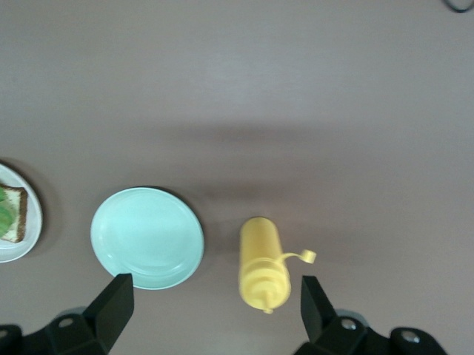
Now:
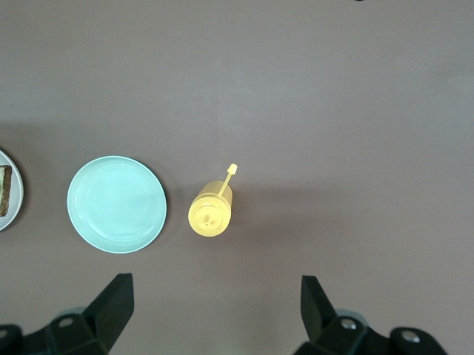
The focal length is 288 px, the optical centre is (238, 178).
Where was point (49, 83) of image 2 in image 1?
[68, 96]
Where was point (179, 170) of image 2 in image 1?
[218, 204]
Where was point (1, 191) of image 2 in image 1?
[18, 216]
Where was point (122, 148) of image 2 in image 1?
[153, 175]
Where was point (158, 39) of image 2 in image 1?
[202, 50]
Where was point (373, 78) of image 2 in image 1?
[457, 112]
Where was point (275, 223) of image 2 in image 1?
[320, 265]
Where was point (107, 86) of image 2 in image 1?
[138, 104]
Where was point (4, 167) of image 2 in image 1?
[19, 190]
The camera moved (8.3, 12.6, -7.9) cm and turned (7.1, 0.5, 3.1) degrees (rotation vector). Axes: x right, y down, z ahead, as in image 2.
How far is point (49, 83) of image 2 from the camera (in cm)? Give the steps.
In image 1: (68, 96)
Lens distortion: small
With the camera's turn undone = (68, 96) rotated by (-7.1, -0.5, -3.1) degrees = (66, 142)
Parallax in y = 142 - 83 = 59 px
Pixels from centre = 142 - 178 = -36 px
Depth = (focal length · move down - pixels from centre · move ahead) / parallax = (288 · 12.6 - (-36) · (-7.9)) / 59 = (3628.8 - 284.4) / 59 = 3344.4 / 59 = 56.7 cm
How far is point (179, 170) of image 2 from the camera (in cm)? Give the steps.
In image 1: (218, 204)
Lens distortion: small
With the camera's turn undone = (218, 204) rotated by (-7.1, -0.5, -3.1) degrees = (218, 242)
Parallax in y = 242 - 170 = 72 px
Pixels from centre = 242 - 178 = 64 px
Depth = (focal length · move down - pixels from centre · move ahead) / parallax = (288 · 12.6 - 64 · (-7.9)) / 72 = (3628.8 - (-505.6)) / 72 = 4134.4 / 72 = 57.4 cm
